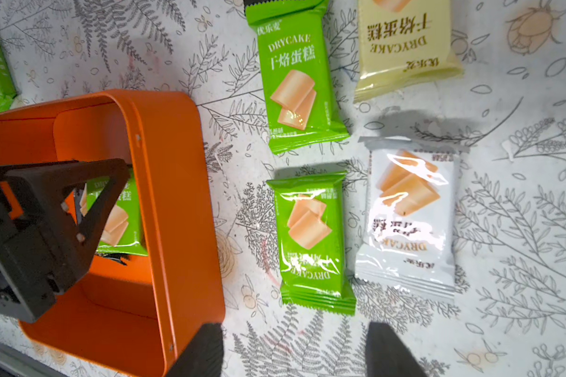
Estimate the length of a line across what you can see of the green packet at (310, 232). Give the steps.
Actual size: about 8.0 cm
Edge pixels: (306, 176), (316, 308)
Size in the image = sqrt((316 - 306)^2 + (308 - 176)^2) = 132 px
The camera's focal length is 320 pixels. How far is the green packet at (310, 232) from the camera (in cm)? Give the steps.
Distance = focal length * actual size / size in the image = 320 * 8.0 / 132 = 19.4 cm
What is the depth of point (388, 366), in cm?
7.6
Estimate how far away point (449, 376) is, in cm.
18.7
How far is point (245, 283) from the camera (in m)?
0.241
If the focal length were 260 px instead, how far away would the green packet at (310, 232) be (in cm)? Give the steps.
Distance = focal length * actual size / size in the image = 260 * 8.0 / 132 = 15.8 cm
